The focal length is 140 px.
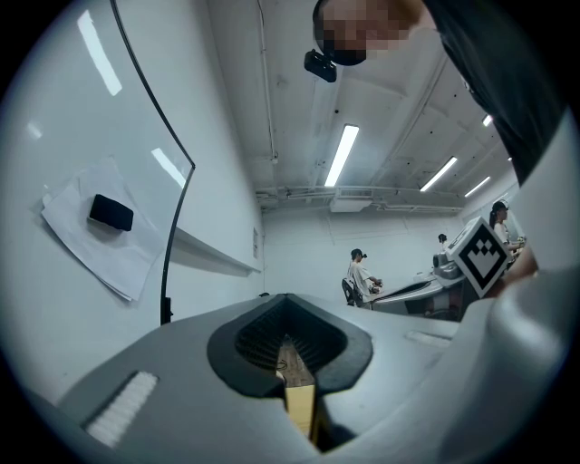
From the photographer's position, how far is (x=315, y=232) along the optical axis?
3.43m

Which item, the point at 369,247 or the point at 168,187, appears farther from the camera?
the point at 369,247

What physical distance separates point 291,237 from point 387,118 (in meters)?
3.22

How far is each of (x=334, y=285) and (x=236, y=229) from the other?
2490mm

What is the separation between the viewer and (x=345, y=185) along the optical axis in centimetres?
316.0

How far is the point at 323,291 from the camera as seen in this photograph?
2.89 metres

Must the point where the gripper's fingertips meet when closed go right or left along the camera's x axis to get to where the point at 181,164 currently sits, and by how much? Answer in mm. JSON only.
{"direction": "left", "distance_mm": 458}

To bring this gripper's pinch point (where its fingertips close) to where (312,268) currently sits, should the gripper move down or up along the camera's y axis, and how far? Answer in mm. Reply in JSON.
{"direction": "down", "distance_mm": 822}

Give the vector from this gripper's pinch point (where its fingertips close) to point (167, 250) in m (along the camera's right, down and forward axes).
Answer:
(-0.427, 0.014, 0.263)

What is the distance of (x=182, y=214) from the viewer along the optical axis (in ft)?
2.12

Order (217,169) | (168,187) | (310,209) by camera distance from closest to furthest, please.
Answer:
(168,187)
(217,169)
(310,209)

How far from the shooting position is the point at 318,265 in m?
3.10

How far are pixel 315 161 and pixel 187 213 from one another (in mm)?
2567

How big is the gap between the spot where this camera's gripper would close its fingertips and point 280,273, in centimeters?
304.3

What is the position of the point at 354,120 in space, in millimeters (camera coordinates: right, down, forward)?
(1102, -1895, 1833)

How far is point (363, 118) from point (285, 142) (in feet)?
4.77

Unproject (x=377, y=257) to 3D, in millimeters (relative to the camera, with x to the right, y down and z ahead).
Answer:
(2296, 711, 3220)

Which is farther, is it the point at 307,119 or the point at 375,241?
the point at 375,241

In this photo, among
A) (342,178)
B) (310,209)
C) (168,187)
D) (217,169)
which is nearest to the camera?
(168,187)

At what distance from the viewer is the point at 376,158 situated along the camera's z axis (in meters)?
2.54

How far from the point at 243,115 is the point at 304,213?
2.60 m

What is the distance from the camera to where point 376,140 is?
2.17 metres

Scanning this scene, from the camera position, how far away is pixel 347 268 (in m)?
3.10

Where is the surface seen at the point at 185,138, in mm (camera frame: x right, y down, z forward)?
(-649, -576, 629)

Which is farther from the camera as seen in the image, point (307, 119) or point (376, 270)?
point (376, 270)

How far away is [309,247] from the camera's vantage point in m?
3.26

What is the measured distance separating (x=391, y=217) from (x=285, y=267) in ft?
11.61
